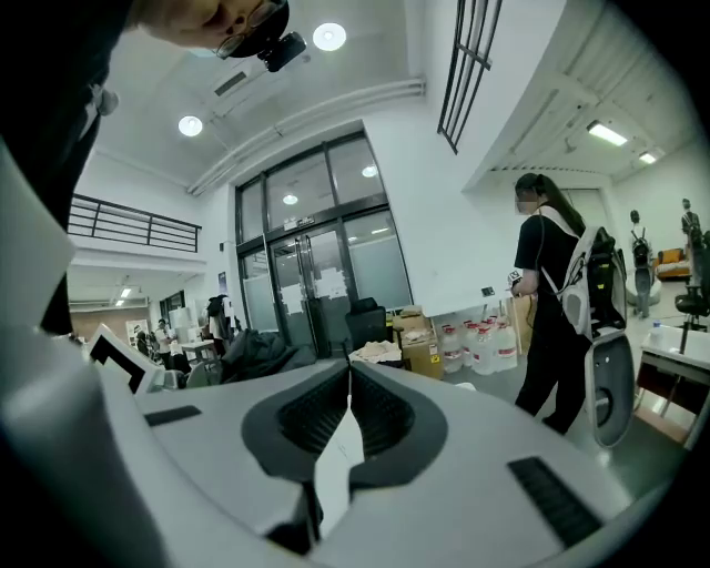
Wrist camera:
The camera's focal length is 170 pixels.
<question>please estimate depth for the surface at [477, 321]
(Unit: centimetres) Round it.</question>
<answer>178</answer>
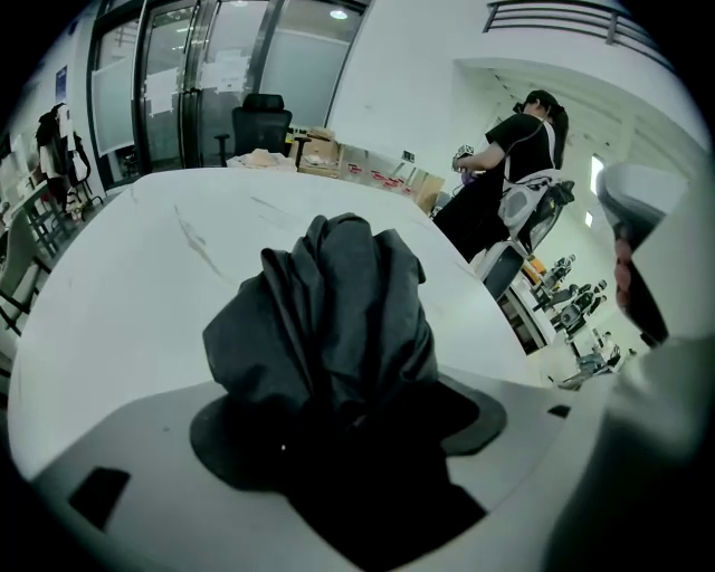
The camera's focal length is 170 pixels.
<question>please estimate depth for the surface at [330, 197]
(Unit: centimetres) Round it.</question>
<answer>29</answer>
